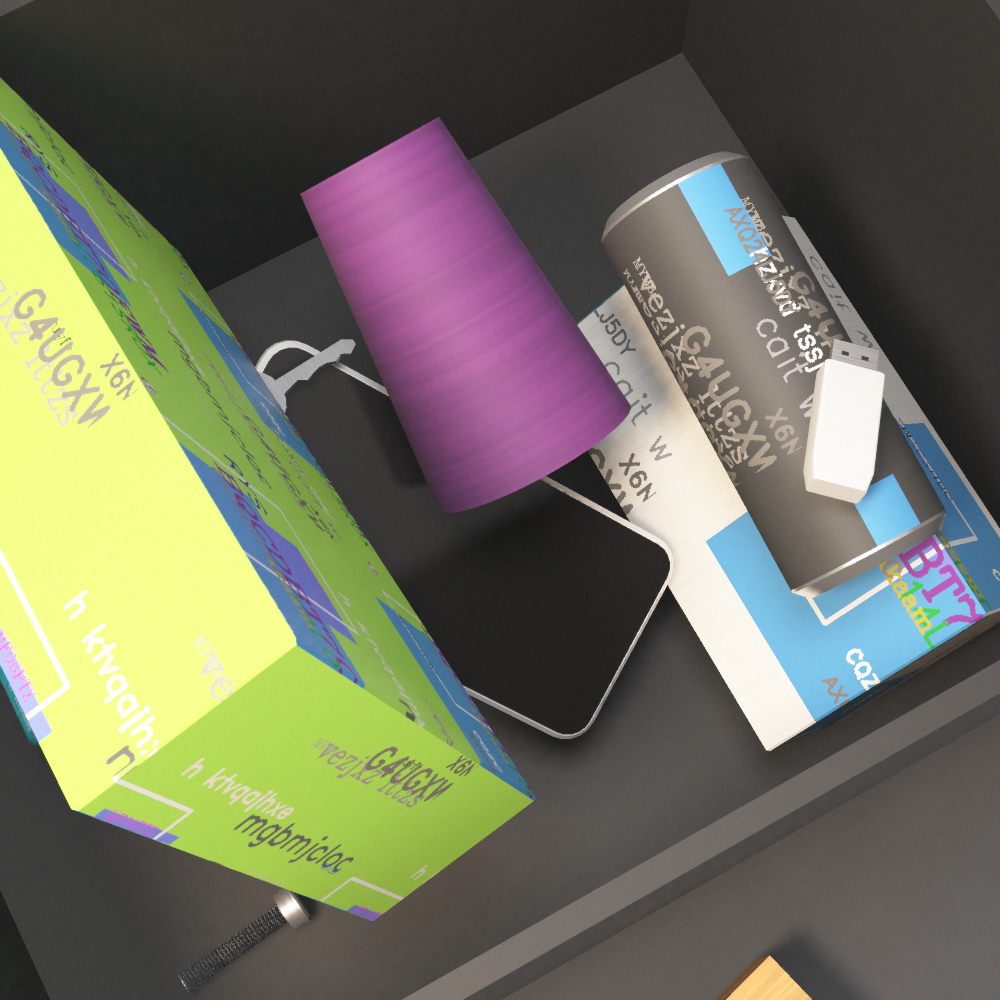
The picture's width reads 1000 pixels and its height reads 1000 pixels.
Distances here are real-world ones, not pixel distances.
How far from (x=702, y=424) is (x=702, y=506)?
0.202 feet

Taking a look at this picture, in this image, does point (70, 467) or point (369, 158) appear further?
point (369, 158)

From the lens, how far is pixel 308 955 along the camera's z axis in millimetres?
629

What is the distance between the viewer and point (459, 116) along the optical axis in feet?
2.23

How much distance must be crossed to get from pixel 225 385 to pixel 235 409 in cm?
1.5

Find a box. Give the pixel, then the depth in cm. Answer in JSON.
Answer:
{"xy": [204, 576], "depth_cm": 35.8}

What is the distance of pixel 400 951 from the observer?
628mm

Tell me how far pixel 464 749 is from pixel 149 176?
0.883 feet

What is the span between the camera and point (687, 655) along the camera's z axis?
2.156ft

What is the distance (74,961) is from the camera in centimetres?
62.9

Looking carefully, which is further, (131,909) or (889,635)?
(131,909)

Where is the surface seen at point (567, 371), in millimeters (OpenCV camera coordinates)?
(20, -38, 526)

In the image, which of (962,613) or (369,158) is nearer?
(369,158)

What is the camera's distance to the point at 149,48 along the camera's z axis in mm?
540

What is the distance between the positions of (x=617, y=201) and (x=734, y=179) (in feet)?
0.58

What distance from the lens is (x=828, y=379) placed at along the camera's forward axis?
1.690ft

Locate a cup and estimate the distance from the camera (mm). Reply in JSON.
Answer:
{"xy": [460, 322], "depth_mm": 516}

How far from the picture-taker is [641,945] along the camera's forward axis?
631 mm

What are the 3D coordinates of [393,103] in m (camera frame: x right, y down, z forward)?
(-0.039, -0.145, 0.645)
